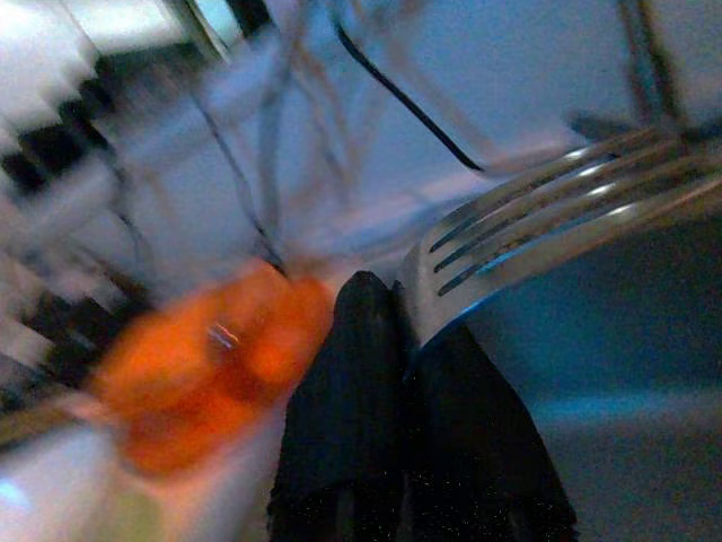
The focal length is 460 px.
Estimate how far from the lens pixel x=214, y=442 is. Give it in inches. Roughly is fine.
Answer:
12 in
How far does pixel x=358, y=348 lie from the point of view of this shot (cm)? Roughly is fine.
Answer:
7 cm
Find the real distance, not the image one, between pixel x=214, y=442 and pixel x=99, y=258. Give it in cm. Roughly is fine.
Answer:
47 cm
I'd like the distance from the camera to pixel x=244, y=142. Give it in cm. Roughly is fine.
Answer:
46 cm
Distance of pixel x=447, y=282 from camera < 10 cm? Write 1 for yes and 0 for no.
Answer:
1
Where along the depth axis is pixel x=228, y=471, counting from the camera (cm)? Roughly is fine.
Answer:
27 cm
